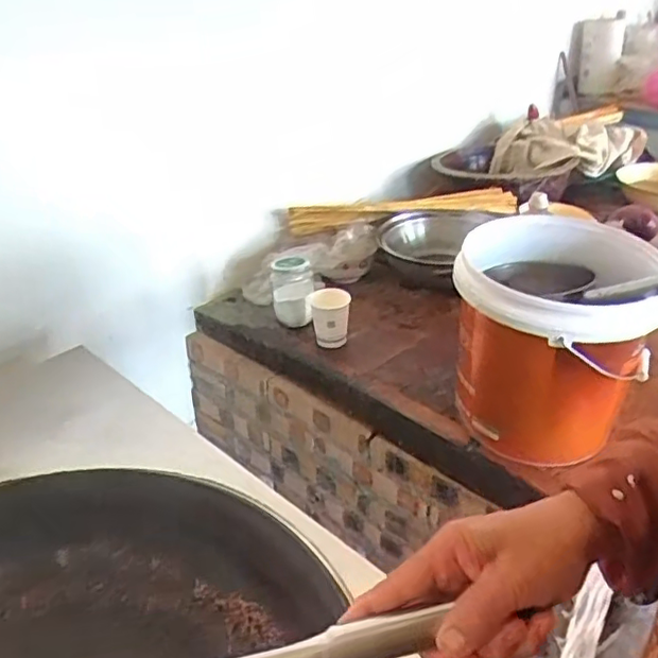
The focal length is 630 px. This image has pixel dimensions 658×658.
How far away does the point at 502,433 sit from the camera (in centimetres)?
85.0

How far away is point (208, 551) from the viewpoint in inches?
28.50

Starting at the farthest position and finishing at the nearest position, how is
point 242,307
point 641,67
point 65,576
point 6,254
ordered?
point 641,67, point 242,307, point 6,254, point 65,576

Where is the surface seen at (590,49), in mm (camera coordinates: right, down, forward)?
(843, -902, 2023)

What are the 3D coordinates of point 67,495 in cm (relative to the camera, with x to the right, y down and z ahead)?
(-31.0, 19.7, 75.7)

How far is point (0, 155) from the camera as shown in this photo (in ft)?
2.25

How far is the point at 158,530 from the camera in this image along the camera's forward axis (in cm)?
74.2

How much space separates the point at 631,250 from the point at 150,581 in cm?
74.7

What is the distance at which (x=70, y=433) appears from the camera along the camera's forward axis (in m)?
0.83

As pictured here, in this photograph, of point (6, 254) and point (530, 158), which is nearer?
point (6, 254)

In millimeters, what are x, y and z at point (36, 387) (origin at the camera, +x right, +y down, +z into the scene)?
(-417, 84, 908)

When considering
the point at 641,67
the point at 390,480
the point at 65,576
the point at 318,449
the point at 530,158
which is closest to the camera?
the point at 65,576

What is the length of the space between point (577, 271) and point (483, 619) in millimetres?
672

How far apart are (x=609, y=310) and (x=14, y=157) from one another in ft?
2.25

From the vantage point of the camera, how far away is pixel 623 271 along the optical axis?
2.903 feet

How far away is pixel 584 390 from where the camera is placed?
78.9 centimetres

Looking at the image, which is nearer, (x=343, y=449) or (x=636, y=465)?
(x=636, y=465)

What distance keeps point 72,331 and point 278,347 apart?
35.5 cm

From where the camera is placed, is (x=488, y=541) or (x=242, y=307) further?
(x=242, y=307)

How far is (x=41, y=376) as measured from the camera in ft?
3.04

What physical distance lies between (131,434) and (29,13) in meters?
0.53

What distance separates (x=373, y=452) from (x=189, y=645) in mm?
420

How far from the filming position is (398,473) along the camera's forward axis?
996 millimetres
